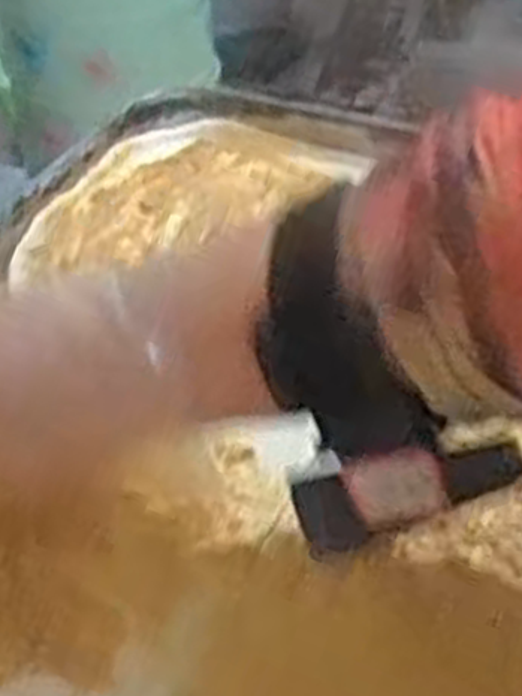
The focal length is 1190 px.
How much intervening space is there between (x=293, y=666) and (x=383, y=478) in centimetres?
7.6

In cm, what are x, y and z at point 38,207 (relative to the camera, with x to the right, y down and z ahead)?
(-10.9, -6.9, 58.4)

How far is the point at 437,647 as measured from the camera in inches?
15.34

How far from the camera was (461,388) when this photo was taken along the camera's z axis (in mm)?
330

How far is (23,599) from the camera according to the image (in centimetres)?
40.2

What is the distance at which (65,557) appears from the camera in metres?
0.411

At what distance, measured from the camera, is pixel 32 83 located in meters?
0.844

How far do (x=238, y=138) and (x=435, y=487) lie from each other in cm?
34.6

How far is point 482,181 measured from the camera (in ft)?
1.025

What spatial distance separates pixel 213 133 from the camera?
2.169 ft

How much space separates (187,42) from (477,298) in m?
0.606

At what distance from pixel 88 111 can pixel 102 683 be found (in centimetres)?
56.5

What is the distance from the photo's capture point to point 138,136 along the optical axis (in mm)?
659

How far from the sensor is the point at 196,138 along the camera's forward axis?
2.165 ft

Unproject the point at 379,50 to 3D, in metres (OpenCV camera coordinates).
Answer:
(0.235, -0.594, 2.434)

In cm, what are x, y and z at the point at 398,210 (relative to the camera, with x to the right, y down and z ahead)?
(3.6, -3.6, 31.8)
